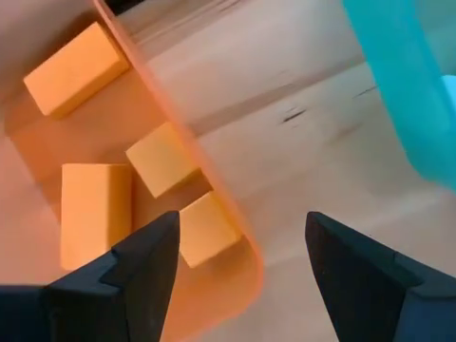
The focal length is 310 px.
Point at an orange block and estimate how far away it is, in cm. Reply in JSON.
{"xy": [89, 62], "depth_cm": 18.5}
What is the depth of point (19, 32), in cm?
17.8
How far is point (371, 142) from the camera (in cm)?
17.3
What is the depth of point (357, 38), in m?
0.172
